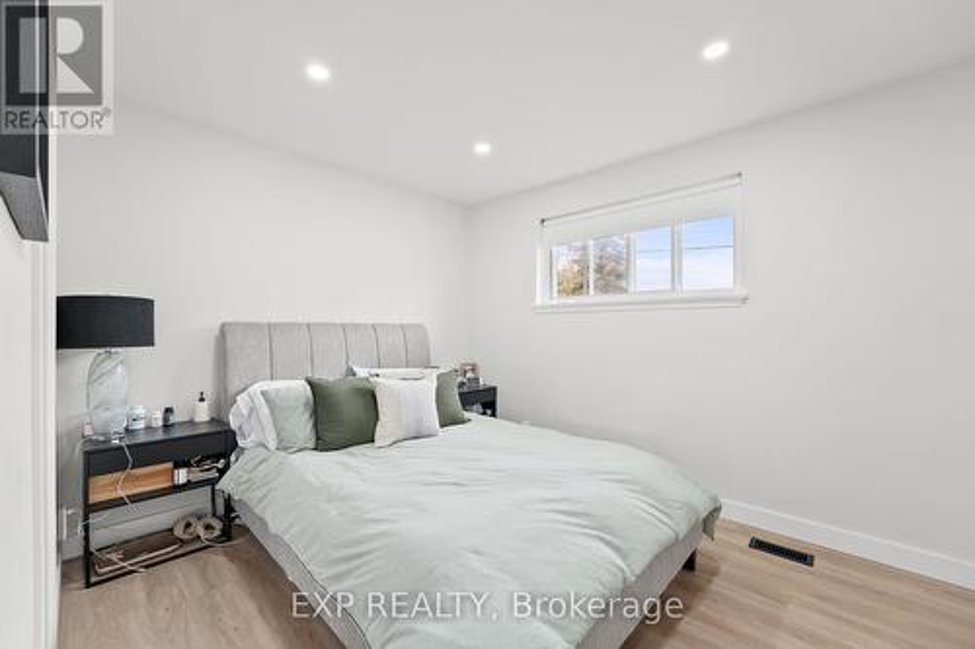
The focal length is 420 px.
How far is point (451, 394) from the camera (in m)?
2.832
